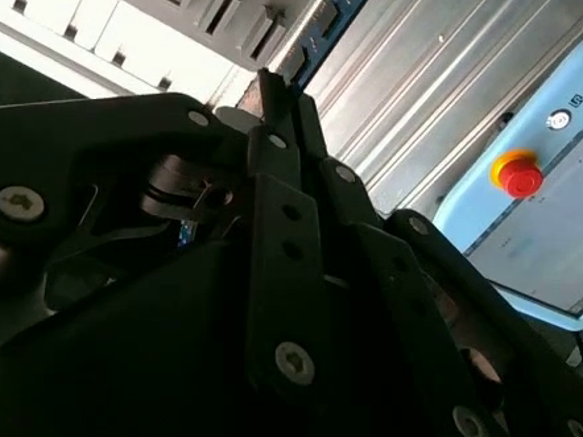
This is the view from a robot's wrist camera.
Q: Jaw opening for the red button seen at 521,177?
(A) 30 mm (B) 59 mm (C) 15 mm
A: A
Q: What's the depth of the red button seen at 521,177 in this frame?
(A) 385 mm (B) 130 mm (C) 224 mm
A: A
